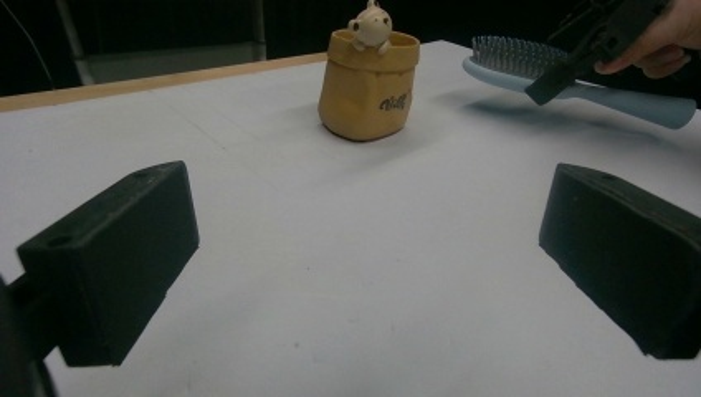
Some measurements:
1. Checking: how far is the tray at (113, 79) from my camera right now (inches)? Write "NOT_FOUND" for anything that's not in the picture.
NOT_FOUND
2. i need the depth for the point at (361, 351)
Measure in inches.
6 inches
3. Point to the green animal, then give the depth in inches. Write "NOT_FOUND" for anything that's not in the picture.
NOT_FOUND
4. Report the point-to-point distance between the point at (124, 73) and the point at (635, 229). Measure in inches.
70 inches
